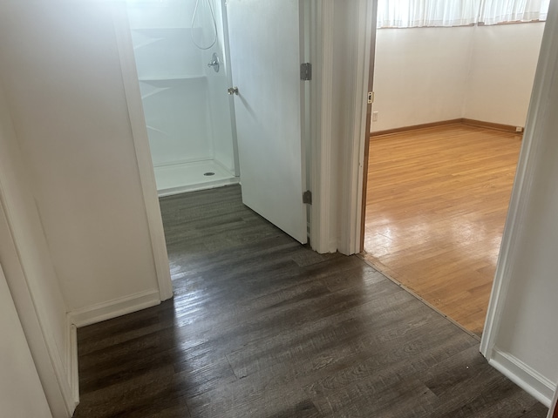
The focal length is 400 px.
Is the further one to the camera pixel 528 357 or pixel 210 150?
pixel 210 150

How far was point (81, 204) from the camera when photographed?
172cm

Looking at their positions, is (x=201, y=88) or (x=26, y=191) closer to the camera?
(x=26, y=191)

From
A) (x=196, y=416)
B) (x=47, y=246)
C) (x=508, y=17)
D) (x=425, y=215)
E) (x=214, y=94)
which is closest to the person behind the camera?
(x=196, y=416)

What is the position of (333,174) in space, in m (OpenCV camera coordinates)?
(0.31, -0.20, 2.29)

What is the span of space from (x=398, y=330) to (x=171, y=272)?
1284 millimetres

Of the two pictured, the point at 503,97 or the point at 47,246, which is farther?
the point at 503,97

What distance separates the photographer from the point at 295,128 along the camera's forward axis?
2.29 m

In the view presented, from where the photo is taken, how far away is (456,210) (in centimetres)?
301

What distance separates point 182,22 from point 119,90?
2.80 m

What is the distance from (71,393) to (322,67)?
5.89 feet

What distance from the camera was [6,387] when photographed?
0.98 metres

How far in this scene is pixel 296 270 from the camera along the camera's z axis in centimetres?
228

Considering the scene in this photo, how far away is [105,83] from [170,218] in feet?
5.09

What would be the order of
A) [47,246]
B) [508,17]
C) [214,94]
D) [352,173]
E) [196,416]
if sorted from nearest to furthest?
[196,416]
[47,246]
[352,173]
[214,94]
[508,17]

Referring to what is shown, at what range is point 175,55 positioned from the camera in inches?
164

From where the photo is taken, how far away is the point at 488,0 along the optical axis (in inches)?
207

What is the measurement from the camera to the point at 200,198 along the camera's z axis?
3408 mm

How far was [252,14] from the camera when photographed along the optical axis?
2.44 m

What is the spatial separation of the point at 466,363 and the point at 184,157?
360 cm

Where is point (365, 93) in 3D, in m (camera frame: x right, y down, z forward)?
(0.46, -0.61, 2.09)

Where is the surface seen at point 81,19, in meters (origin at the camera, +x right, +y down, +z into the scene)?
(-0.75, -0.72, 1.52)

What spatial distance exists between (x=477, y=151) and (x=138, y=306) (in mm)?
4143
